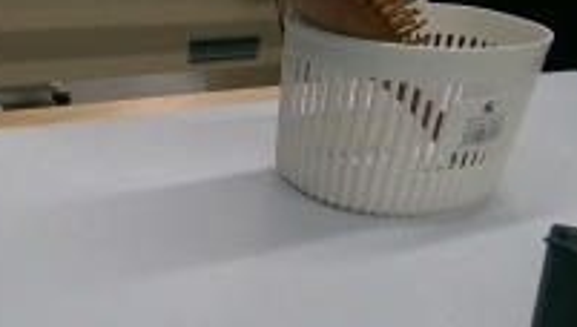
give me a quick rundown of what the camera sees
A round, off-white slotted basket sits on a pale tabletop with a wooden hairbrush sticking out of the top. Part of a dark object shows at the lower right edge. Behind the table there's a beige piece of furniture or equipment, slightly blurry.

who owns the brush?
Can't tell who owns it from a photo.

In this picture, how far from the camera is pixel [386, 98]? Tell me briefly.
Roughly 34.5 cm from the viewpoint.

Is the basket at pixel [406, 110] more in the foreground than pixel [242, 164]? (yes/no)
Yes.

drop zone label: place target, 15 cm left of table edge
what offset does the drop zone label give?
15 cm

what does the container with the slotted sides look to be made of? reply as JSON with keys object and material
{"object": "slotted container", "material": "plastic"}

